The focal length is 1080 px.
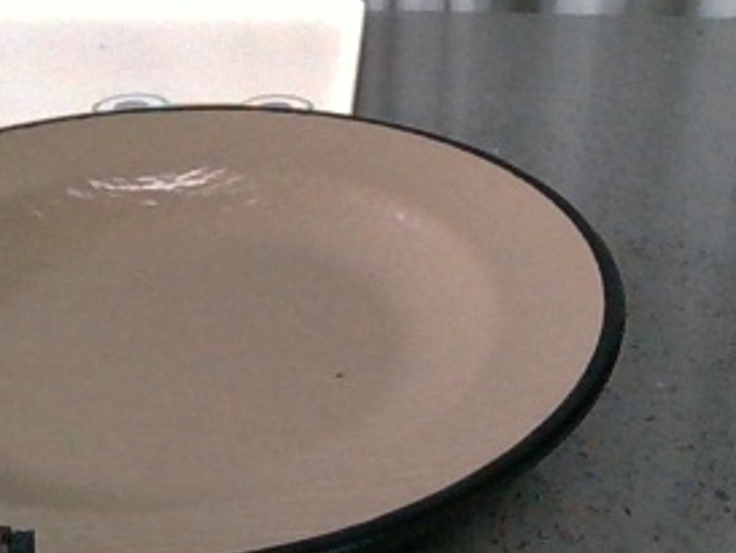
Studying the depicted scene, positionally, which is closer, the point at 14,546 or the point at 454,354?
the point at 14,546

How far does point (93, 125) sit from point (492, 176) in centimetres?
13.2

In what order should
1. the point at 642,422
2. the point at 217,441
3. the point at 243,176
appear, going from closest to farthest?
the point at 217,441 < the point at 642,422 < the point at 243,176

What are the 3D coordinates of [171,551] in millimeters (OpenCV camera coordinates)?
(-35, 48, 186)

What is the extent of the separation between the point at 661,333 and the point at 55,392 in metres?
0.186

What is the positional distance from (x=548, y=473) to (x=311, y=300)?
84mm

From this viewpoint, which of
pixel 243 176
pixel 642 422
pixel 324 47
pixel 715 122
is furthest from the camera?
pixel 324 47

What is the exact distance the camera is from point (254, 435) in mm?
263

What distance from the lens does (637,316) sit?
0.348 metres

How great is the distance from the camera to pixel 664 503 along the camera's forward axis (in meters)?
0.265

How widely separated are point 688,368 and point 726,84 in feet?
0.954

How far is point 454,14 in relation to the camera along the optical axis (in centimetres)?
66.6

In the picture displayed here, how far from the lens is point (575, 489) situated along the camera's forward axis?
269 millimetres

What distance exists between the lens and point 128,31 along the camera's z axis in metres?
0.626

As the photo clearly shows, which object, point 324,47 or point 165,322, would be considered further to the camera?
point 324,47

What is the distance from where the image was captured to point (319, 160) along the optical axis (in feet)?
1.143

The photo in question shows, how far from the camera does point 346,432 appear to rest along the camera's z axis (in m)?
0.260

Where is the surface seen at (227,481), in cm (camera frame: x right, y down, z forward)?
(-3.3, 4.8, 24.8)

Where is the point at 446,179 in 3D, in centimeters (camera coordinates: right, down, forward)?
(2.4, -2.9, 32.6)

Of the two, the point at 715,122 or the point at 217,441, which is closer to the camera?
the point at 217,441

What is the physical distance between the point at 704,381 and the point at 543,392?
10.7 centimetres

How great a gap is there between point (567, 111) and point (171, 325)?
0.282 m

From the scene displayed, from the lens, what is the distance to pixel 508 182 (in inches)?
12.48
